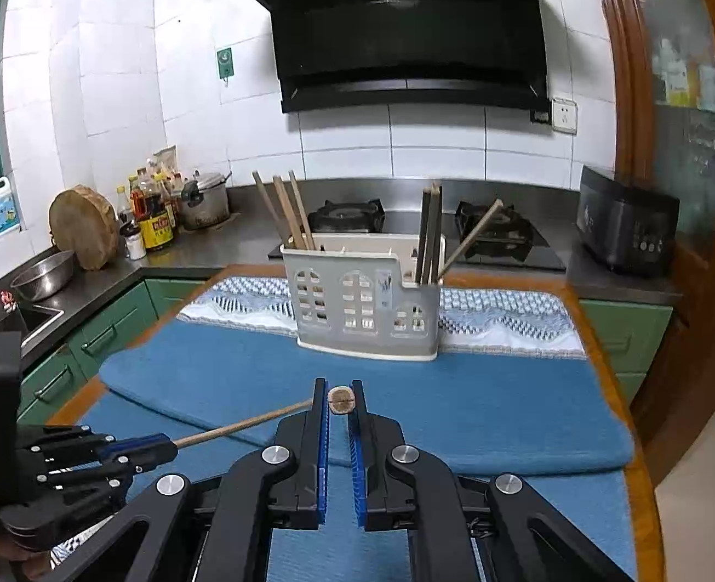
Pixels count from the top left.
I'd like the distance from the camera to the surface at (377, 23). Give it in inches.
32.0 in
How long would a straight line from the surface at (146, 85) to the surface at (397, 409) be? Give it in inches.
60.7 in
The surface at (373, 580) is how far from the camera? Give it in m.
0.191 m
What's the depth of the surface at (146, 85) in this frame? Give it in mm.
1035 mm
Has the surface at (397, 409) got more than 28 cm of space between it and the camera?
yes
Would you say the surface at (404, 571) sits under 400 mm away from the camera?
yes
